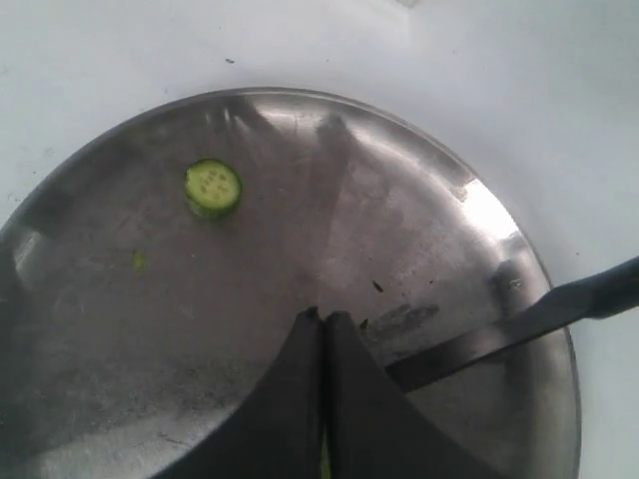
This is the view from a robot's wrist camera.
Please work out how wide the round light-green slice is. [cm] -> 2.5 centimetres
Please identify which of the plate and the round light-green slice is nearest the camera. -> The round light-green slice
